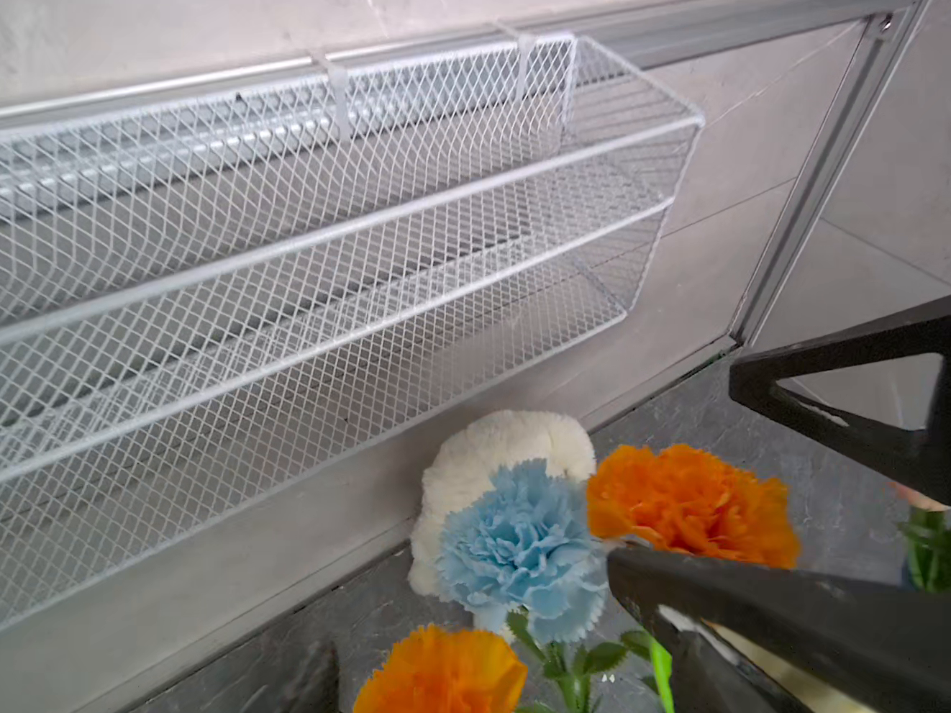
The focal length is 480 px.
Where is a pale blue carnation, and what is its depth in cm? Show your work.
Location: (521, 549)
Edge pixels: (439, 573), (598, 541)
Span in the image = sqrt((598 - 439)^2 + (573 - 541)^2) = 162 px
True span ≈ 5.6 cm
Distance from the camera = focal length * true span / span in the image = 480 * 5.6 / 162 = 16.6 cm
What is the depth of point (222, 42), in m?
0.23
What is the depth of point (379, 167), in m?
0.29
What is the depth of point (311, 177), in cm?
27.4
